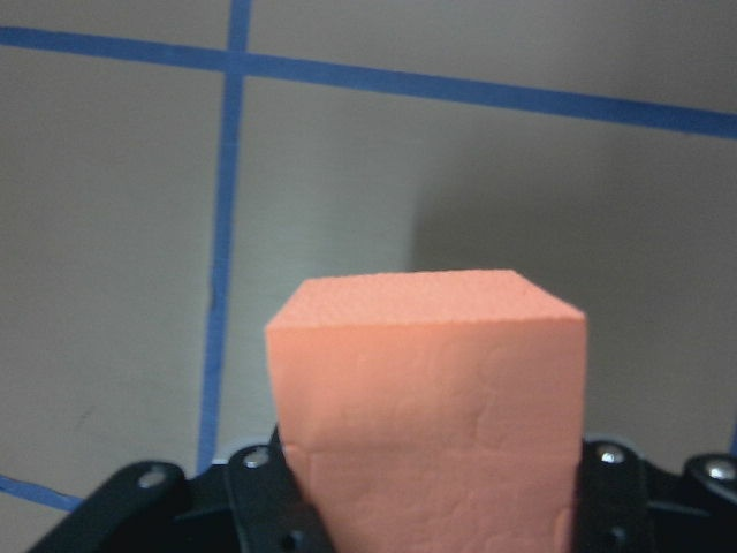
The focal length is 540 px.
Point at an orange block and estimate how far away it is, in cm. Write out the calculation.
Pixel: (428, 388)
Opposite edges: (278, 411), (582, 411)
Span in the image = 582 - 278 = 304 px
Real span ≈ 6.6 cm
Depth = focal length · real span / span in the image = 540 · 6.6 / 304 = 11.7 cm
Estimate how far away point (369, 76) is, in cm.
24.0
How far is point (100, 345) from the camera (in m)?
0.278
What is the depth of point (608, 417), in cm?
24.0
